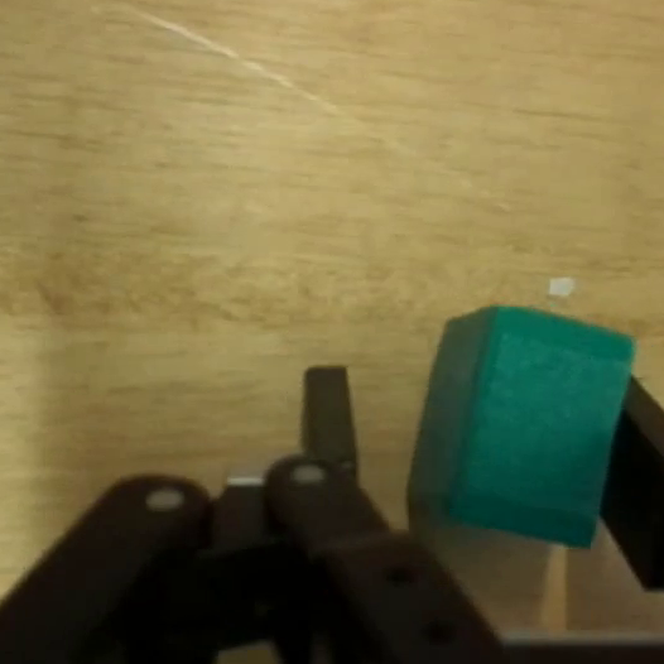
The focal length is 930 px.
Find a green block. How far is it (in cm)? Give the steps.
Location: (535, 367)
Opposite edges: (497, 529), (544, 312)
Span in the image = sqrt((544 - 497)^2 + (529 - 312)^2) = 222 px
Real span: about 3.5 cm
Distance from the camera = focal length * real span / span in the image = 930 * 3.5 / 222 = 14.7 cm
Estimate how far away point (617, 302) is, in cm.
18.2
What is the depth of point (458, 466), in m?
0.144
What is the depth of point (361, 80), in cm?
17.7
